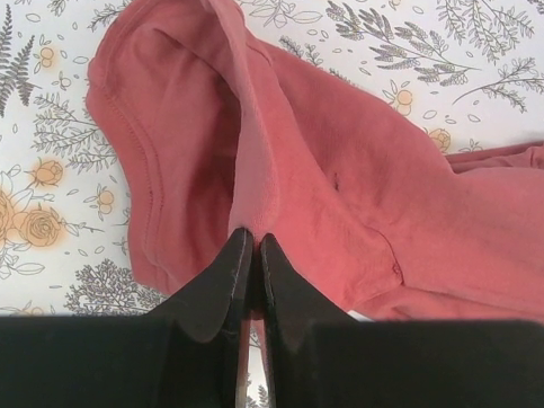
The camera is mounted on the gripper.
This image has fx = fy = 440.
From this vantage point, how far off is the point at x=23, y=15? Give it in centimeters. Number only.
30
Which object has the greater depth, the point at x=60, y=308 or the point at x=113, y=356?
point at x=60, y=308
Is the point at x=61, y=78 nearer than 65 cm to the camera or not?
yes
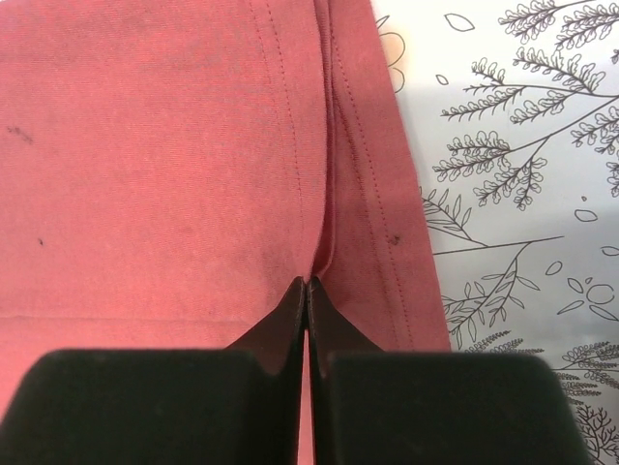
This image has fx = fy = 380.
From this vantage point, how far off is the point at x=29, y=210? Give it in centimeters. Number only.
19
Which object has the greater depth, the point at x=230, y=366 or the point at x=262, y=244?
point at x=262, y=244
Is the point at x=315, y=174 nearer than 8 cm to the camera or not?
no
